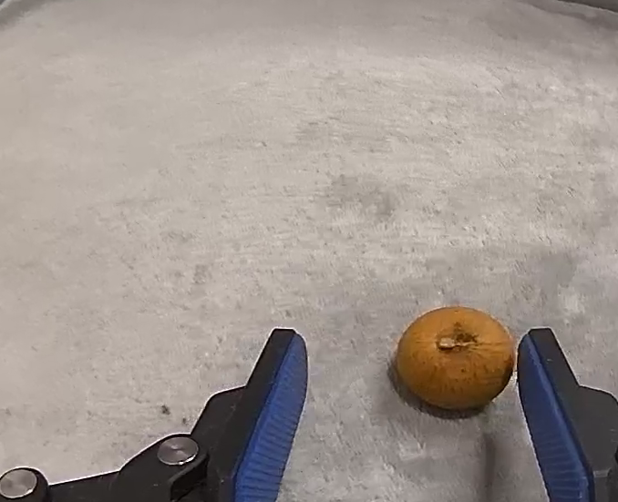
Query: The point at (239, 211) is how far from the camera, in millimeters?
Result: approx. 162 mm
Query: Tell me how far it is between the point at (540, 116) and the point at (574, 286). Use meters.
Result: approx. 0.075 m
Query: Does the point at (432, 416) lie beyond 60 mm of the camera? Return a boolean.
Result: true
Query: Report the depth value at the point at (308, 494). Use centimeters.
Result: approx. 11.5 cm
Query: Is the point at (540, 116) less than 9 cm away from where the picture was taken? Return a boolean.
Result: false
